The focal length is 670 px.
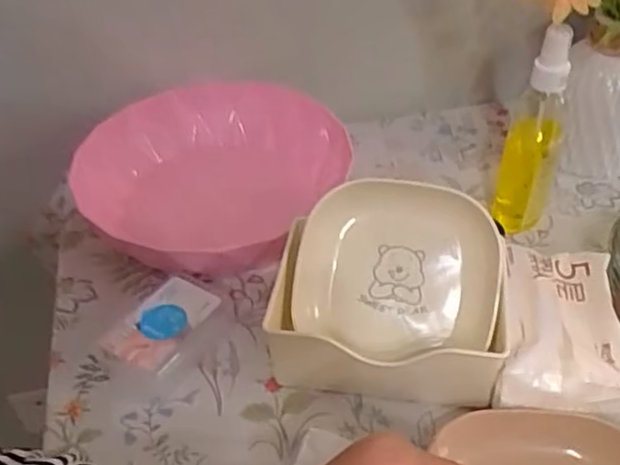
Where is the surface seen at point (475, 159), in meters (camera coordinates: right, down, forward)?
(0.168, -0.074, 0.670)

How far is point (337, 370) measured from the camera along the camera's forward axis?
1.483 ft

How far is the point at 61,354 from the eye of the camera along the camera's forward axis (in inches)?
20.16

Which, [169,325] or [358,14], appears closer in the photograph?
[169,325]

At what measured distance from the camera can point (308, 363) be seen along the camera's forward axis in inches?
17.89

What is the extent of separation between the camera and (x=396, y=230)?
0.492 m

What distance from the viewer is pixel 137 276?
56.3 cm

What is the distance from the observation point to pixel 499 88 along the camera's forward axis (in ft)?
2.426

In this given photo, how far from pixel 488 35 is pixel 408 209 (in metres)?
0.311

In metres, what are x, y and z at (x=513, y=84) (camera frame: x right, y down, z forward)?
(0.226, -0.164, 0.730)

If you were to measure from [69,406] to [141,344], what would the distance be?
0.068m

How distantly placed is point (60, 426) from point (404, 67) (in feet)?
1.629

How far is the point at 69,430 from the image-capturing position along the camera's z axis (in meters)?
0.465

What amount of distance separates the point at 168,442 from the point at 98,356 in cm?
9.4

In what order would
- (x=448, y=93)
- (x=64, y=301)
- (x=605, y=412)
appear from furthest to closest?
(x=448, y=93) → (x=64, y=301) → (x=605, y=412)

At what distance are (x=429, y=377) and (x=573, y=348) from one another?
9.4cm

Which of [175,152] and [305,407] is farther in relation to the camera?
[175,152]

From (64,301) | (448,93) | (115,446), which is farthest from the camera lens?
(448,93)

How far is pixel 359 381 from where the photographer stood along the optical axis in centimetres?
45.7

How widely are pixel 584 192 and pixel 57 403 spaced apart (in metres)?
0.494

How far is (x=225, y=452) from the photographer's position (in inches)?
17.55

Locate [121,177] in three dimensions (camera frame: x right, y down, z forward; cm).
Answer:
(-17.5, -5.2, 63.3)

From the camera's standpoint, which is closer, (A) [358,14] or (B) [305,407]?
(B) [305,407]
